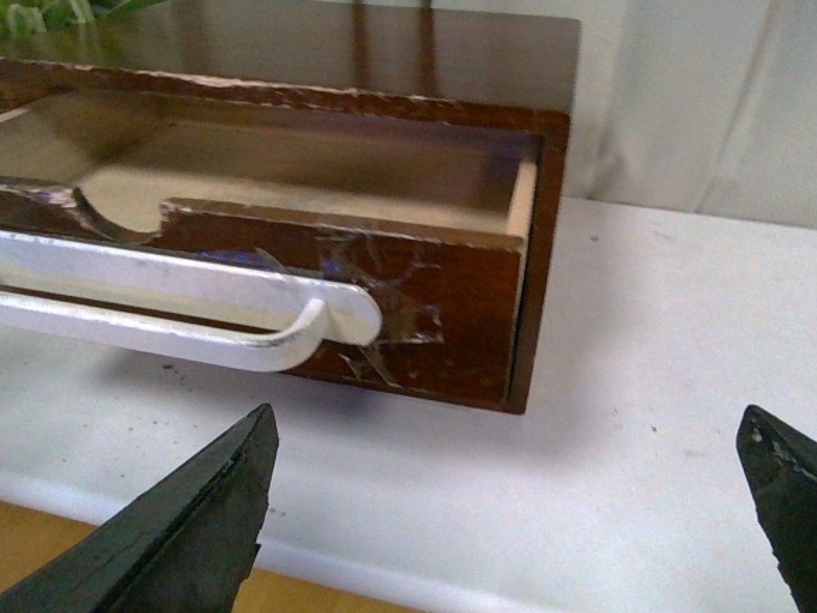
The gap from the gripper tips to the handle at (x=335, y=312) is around 13.3 centimetres.
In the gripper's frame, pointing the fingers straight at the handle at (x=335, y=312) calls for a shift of 5.4 centimetres left and 4.8 centimetres down.
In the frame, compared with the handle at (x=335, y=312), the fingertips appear lower.
